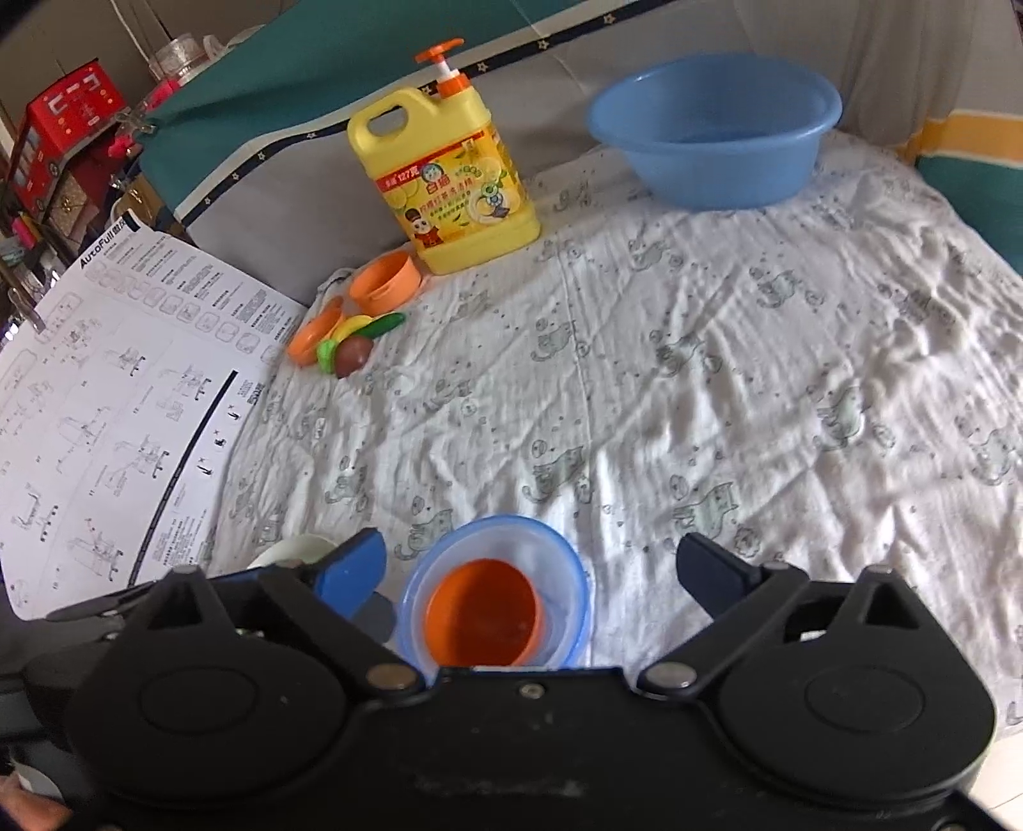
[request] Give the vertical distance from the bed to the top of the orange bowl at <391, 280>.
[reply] About 3.7 centimeters.
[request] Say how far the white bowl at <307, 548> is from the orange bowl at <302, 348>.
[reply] About 35.3 centimeters.
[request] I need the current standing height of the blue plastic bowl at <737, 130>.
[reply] About 10.8 centimeters.
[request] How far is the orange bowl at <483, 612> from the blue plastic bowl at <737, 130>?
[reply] About 60.4 centimeters.
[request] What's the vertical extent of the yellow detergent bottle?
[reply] About 19.9 centimeters.
